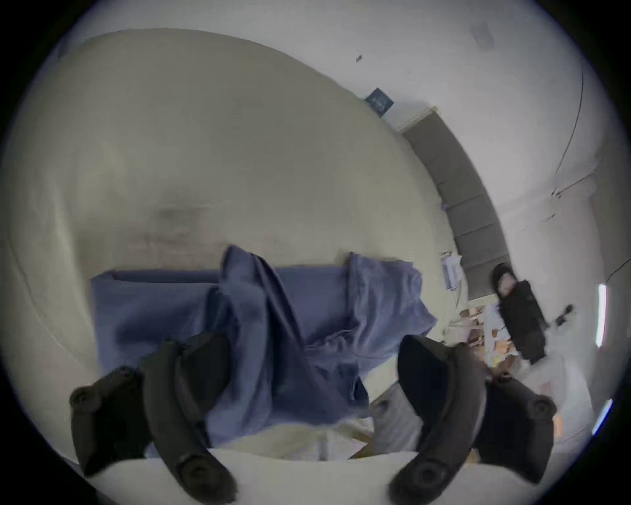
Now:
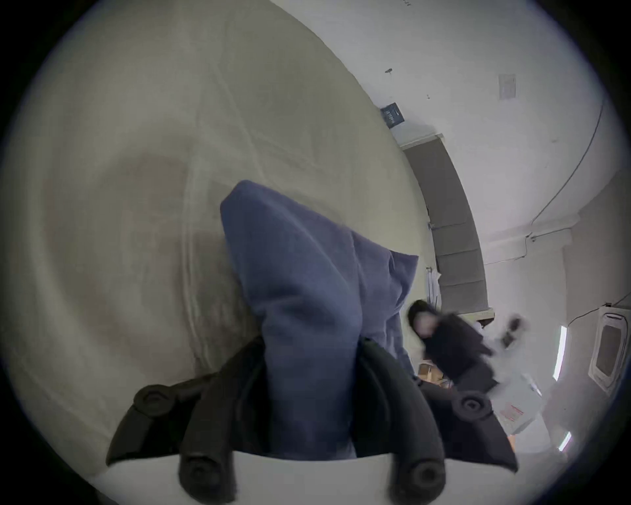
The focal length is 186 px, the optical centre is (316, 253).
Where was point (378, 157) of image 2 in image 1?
[354, 158]
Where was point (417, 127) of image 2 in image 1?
[409, 106]
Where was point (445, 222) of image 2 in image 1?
[458, 199]
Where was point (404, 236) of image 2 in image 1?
[398, 231]
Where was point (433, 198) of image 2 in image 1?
[442, 176]
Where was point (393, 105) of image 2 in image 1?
[377, 90]
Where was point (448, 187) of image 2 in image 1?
[454, 161]
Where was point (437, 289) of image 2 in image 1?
[460, 272]
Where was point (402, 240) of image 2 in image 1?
[395, 236]
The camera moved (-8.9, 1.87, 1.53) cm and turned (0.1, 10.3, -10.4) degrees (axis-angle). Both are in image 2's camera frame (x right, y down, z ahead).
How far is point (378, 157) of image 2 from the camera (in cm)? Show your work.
In image 1: (354, 158)
Lens distortion: too large to triangulate
Depth by eye ≈ 37.8 cm
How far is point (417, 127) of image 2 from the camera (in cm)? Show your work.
In image 1: (409, 106)
Lens distortion: too large to triangulate
Depth by eye ≈ 96.3 cm
